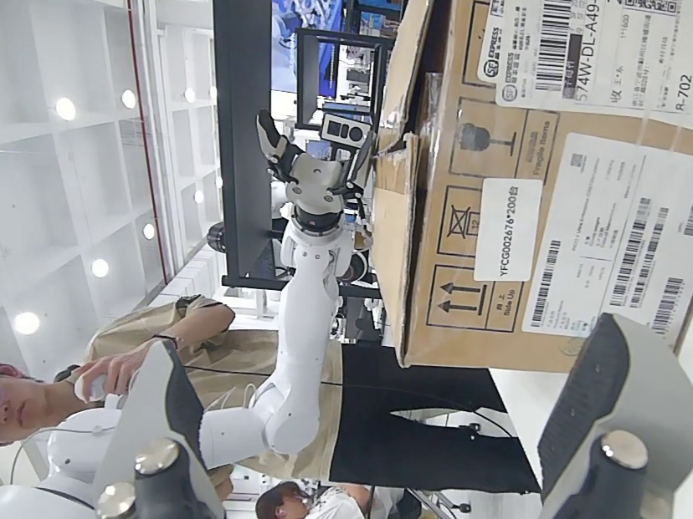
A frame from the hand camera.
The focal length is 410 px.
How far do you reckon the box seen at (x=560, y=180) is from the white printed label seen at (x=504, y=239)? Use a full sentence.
The direct distance between the box seen at (x=560, y=180) and the white printed label seen at (x=504, y=239) works out to 39 millimetres.

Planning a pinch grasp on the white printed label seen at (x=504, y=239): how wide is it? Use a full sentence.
The true width of the white printed label seen at (x=504, y=239) is 29 millimetres.

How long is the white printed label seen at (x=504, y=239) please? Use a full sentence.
Lengthwise, the white printed label seen at (x=504, y=239) comes in at around 52 millimetres.

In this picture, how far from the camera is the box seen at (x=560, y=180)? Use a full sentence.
Looking through the camera, the box seen at (x=560, y=180) is about 194 millimetres away.

